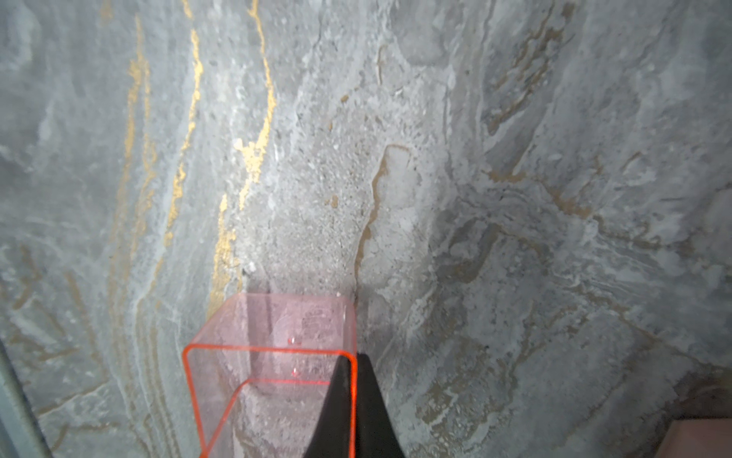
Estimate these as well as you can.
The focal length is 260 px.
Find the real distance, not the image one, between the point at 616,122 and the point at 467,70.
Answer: 57 millimeters.
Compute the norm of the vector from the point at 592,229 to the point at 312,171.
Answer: 112 millimeters.
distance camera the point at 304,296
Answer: 105 millimeters.
